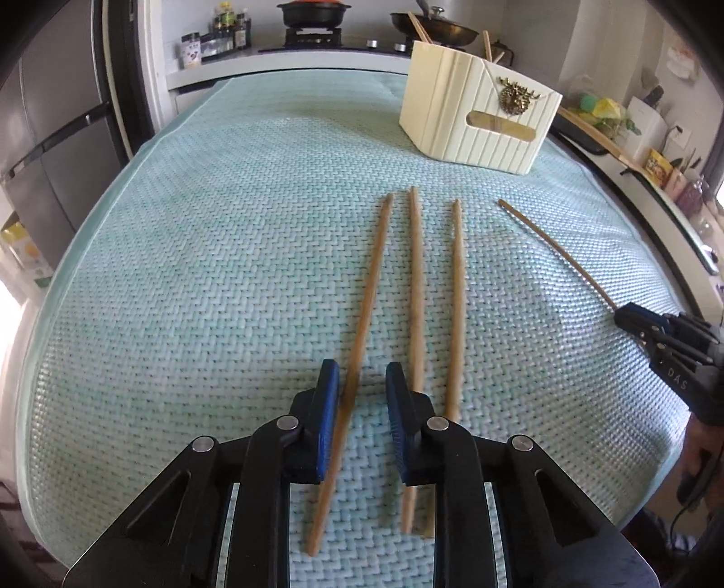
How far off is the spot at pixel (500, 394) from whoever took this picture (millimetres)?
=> 126 millimetres
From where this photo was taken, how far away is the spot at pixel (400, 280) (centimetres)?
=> 16.6 centimetres
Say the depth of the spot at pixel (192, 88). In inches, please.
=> 19.5 inches
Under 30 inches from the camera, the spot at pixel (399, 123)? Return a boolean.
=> True
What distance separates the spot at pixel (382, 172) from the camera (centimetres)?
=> 23.7 centimetres
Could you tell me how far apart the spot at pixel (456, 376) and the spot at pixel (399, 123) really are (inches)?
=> 12.8 inches
